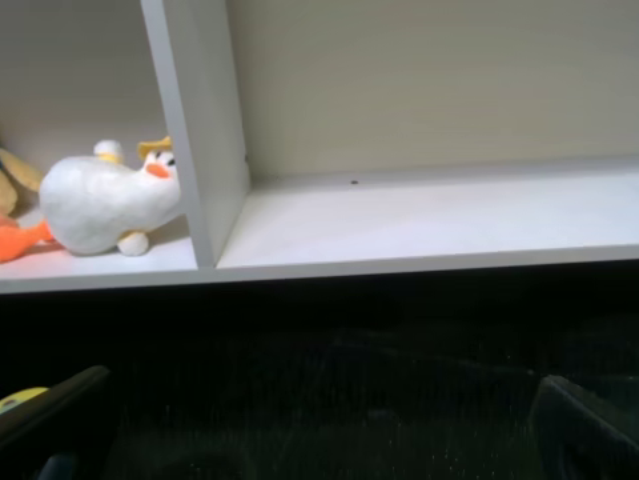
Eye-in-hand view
**Which is closer: pixel x=61, y=134, pixel x=80, y=220?**
Pixel x=80, y=220

**Report the depth value at pixel x=497, y=102. A rough figure will do.**
45 cm

**What's nearer the camera in this picture, pixel x=119, y=134 or pixel x=31, y=271?**
Pixel x=31, y=271

**Measure the straight-line distance from pixel x=125, y=411 to pixel x=497, y=102. A rough figure will do.**
45 cm

**Distance of pixel x=225, y=204 relative to pixel x=119, y=134? A rough figure will do.**
18 cm

**What depth does the camera see pixel x=225, y=204 at? A rough figure will do.**
36 cm

